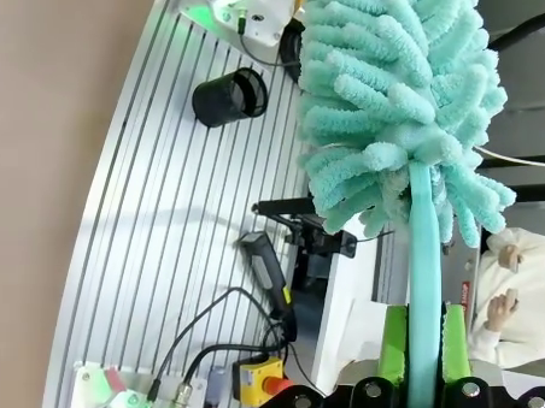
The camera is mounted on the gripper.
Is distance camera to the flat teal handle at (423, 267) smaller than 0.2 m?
yep
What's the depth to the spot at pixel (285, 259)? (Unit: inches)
26.7
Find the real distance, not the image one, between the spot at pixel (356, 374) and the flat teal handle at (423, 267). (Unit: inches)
1.6
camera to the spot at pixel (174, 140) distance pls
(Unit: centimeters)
55.0
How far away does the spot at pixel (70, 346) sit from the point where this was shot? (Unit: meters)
0.430
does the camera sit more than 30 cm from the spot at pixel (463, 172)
nope
